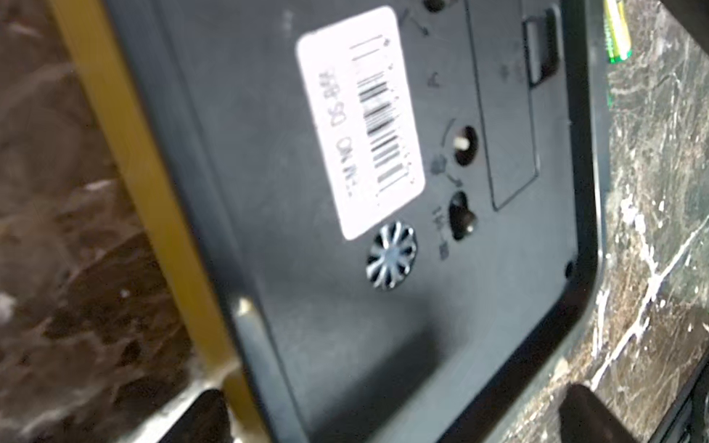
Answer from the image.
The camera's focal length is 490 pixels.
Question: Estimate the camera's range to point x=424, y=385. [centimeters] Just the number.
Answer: 10.4

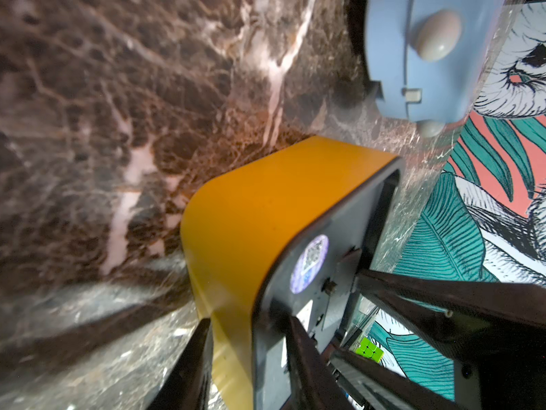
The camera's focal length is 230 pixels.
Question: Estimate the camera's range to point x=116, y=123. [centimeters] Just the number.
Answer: 5.4

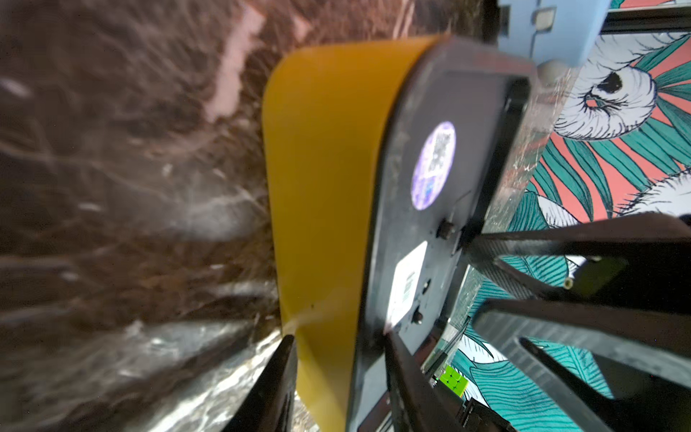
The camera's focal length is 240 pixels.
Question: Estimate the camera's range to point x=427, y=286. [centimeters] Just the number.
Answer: 10.8

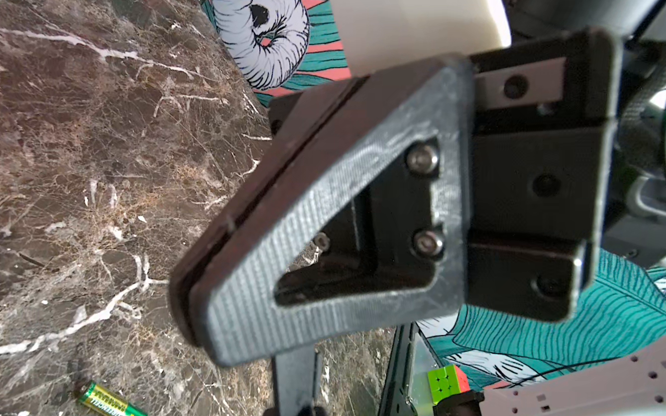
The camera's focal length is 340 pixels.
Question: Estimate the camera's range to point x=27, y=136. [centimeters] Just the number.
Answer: 25.4

